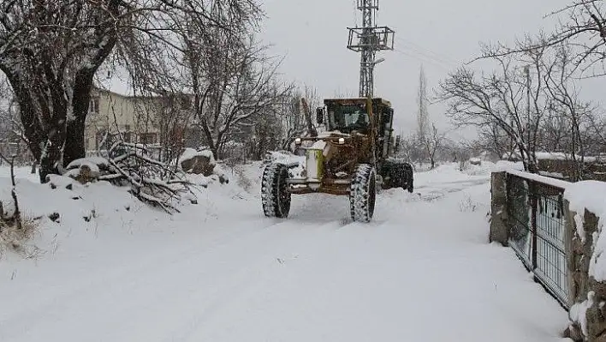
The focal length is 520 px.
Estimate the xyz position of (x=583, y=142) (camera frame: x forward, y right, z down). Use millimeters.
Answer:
(11984, 6517, -657)

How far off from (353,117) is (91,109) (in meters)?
7.68

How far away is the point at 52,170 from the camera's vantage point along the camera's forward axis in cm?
845

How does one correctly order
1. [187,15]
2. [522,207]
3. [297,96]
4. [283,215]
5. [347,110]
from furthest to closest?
[297,96], [347,110], [283,215], [187,15], [522,207]

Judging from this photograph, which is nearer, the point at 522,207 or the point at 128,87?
the point at 522,207

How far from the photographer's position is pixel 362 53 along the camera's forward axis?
2916cm

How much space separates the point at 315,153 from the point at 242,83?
478 inches

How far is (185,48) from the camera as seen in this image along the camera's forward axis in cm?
855

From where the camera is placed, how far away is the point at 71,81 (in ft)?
28.9

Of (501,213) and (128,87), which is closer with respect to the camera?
(501,213)

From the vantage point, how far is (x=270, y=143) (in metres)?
24.0

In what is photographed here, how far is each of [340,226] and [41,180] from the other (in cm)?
499

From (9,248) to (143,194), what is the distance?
3.62 meters

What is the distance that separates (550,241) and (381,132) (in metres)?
8.23

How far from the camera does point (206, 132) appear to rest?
19.6 metres

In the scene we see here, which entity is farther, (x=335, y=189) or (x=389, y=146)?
(x=389, y=146)

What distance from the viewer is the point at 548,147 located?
15.7 metres

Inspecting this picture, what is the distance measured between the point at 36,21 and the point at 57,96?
1926mm

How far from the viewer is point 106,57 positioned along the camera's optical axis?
8.85 meters

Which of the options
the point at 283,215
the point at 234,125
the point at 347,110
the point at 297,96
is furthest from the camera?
the point at 297,96

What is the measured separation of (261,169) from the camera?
61.0 ft

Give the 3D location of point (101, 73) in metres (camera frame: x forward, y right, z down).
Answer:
(10.01, -3.91, -1.89)

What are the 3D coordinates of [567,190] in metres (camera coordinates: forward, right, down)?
(3.88, 1.99, 0.15)
